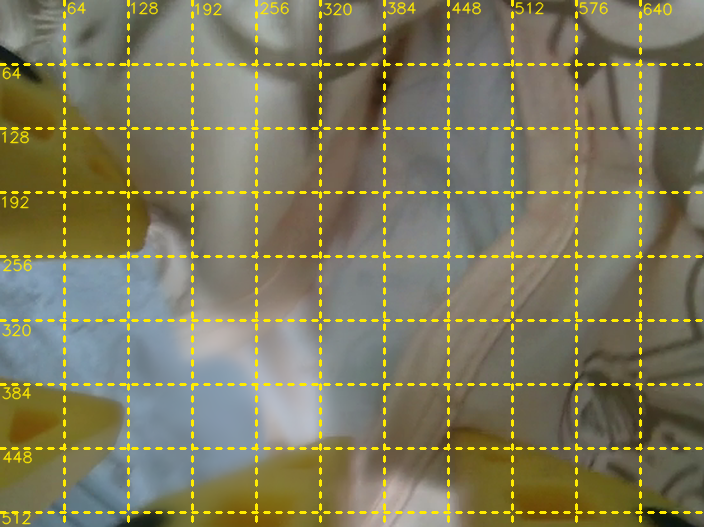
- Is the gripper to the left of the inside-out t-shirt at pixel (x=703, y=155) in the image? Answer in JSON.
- {"value": true}
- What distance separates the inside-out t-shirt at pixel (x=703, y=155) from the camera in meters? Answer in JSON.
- {"value_m": 0.060}
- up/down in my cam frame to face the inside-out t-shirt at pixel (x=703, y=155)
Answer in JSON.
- {"value": "up"}
